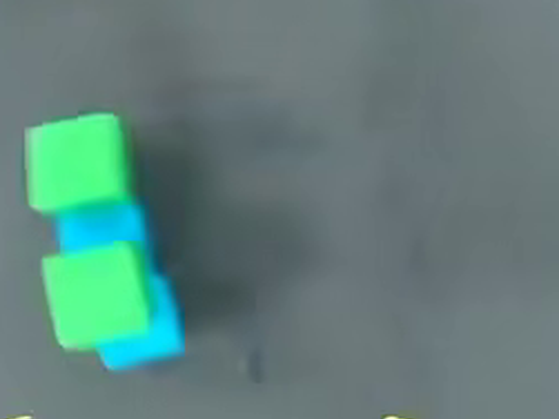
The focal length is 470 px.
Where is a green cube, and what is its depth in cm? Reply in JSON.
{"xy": [101, 304], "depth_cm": 14.5}
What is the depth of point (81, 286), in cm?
14.5
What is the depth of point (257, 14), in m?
0.210
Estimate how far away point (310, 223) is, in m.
0.207
